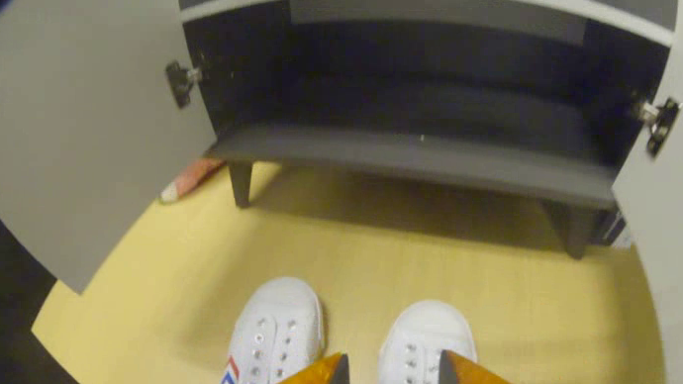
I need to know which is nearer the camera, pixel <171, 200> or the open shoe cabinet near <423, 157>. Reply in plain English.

I'd say the open shoe cabinet near <423, 157>.

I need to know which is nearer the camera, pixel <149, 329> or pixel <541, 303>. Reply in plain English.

I'd say pixel <541, 303>.

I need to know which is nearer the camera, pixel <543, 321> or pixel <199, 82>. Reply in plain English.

I'd say pixel <543, 321>.

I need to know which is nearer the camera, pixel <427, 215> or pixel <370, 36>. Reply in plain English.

I'd say pixel <427, 215>.

